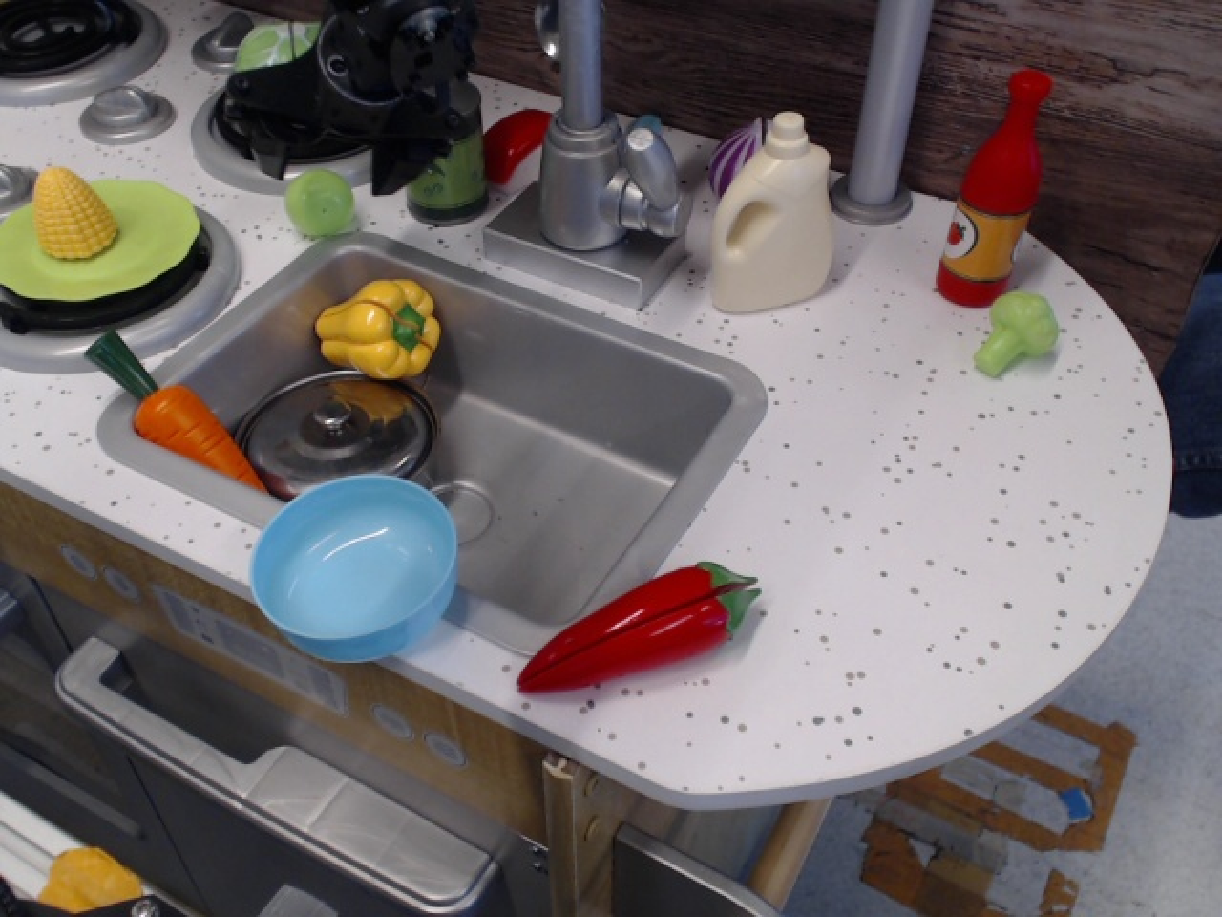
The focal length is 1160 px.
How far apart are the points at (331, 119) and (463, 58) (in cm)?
7.9
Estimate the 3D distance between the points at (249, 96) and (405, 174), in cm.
8.2
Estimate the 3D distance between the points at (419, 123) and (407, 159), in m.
0.020
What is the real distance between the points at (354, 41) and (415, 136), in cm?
8.6
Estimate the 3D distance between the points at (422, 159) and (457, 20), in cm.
12.5
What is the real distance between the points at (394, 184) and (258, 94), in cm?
8.5
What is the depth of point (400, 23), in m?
0.397
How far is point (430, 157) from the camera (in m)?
0.535
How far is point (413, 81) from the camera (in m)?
0.450
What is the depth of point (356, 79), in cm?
46.0
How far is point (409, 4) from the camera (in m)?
0.387
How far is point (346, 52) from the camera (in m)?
0.457
